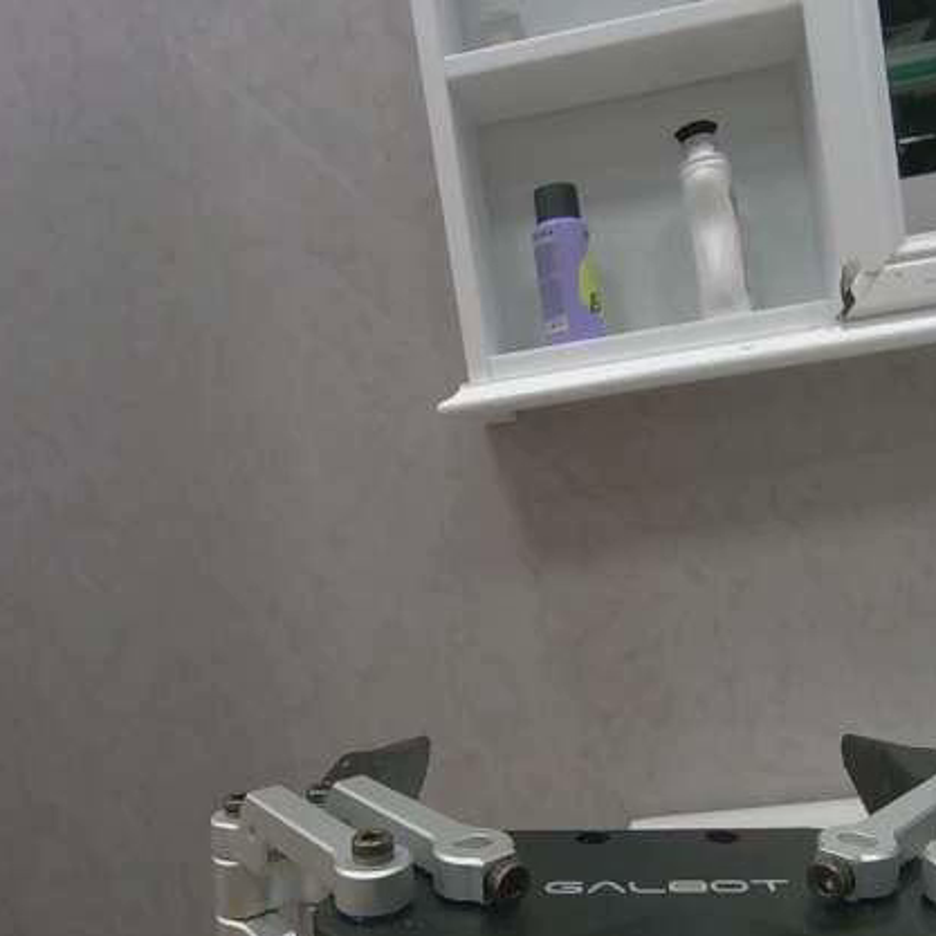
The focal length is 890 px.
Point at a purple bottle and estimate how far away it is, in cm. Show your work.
Location: (571, 292)
Opposite edges: (554, 186), (576, 339)
Size in pixels = √((576 - 554)² + (339 - 186)²) = 155 px
True size ≈ 11.4 cm
Distance from the camera = focal length × true size / size in pixels = 890 × 11.4 / 155 = 65.5 cm
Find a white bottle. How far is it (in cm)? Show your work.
Location: (705, 169)
Opposite edges: (698, 121), (727, 312)
Size in pixels = √((727 - 698)² + (312 - 121)²) = 193 px
True size ≈ 14.2 cm
Distance from the camera = focal length × true size / size in pixels = 890 × 14.2 / 193 = 65.5 cm
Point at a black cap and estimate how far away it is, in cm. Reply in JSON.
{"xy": [555, 200], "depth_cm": 65.3}
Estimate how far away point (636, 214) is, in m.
0.731
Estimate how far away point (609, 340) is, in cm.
64.5
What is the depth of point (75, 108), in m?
0.786
